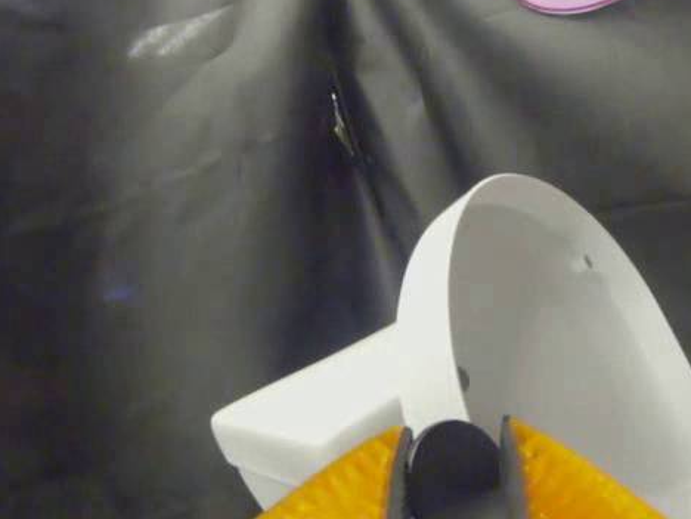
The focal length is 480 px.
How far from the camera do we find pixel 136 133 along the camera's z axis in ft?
1.83

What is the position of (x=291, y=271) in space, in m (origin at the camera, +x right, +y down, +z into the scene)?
(-0.067, 0.017, 0.593)

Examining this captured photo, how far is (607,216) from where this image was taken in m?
0.62

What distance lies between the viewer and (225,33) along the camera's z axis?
0.63 m

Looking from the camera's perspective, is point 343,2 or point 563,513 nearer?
point 563,513

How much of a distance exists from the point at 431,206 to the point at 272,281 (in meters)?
0.28

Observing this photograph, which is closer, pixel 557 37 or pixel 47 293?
pixel 47 293

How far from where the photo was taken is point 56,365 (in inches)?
18.32

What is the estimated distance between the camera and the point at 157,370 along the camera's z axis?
1.655 feet

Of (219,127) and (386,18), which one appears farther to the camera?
(386,18)

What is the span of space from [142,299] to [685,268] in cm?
69.6

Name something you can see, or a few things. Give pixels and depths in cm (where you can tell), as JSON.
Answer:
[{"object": "plain glossy white toilet lid", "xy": [557, 314]}, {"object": "booth wall", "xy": [92, 138], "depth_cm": 53.5}, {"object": "tank", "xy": [306, 408], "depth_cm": 20.6}, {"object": "round knob", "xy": [452, 478], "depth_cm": 12.3}]

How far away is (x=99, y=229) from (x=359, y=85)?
489 millimetres

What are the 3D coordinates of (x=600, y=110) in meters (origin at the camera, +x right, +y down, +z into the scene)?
(0.350, -0.245, 0.584)

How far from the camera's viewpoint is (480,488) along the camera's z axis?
124mm

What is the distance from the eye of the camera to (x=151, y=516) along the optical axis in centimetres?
45.3

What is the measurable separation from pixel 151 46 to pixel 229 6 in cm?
15.0

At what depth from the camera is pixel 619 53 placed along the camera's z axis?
1.766 feet
